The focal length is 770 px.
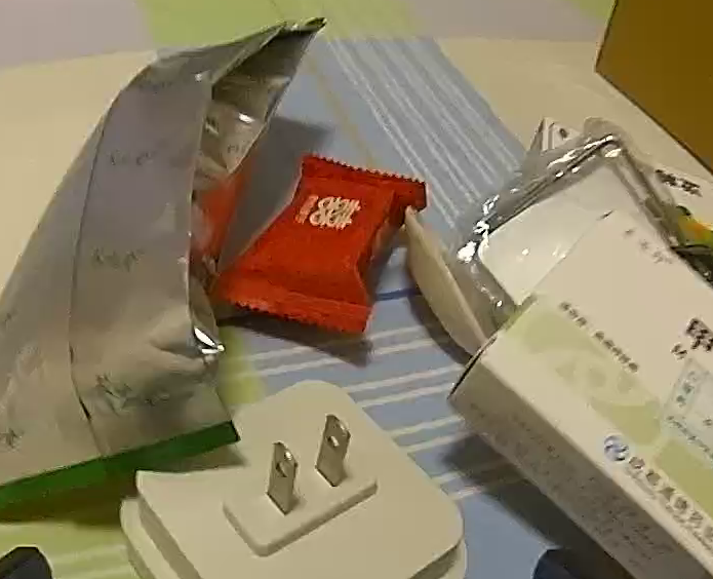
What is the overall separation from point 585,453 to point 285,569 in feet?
0.217

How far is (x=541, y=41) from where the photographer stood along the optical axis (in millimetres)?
419

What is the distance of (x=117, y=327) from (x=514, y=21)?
35.9 centimetres

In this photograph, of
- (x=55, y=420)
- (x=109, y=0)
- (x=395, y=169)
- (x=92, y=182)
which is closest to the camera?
(x=55, y=420)

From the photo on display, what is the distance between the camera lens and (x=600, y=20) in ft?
1.540

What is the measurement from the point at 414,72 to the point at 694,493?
25.8 cm

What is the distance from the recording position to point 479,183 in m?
0.299

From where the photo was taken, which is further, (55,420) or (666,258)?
(666,258)

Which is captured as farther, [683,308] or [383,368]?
[383,368]

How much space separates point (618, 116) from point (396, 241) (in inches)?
6.96

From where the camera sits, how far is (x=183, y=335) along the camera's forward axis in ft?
0.488

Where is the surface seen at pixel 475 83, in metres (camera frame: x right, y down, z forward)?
(0.058, -0.101, 0.362)

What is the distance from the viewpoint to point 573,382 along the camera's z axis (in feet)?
0.532

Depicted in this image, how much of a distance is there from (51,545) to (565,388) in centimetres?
12.3

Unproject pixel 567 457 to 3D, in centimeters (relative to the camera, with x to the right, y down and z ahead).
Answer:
(4.6, 3.5, 15.7)

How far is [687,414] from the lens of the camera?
0.164 metres

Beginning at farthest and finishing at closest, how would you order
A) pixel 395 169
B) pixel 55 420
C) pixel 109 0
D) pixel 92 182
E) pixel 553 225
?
1. pixel 109 0
2. pixel 395 169
3. pixel 553 225
4. pixel 92 182
5. pixel 55 420

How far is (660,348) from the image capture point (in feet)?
0.568

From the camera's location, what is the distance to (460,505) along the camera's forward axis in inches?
7.50

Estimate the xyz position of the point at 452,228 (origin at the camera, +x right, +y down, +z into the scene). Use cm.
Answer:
(3.5, -2.2, 27.4)

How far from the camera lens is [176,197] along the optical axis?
0.166m

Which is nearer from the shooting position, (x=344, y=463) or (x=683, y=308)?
(x=344, y=463)

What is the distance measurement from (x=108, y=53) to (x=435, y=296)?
0.674 ft
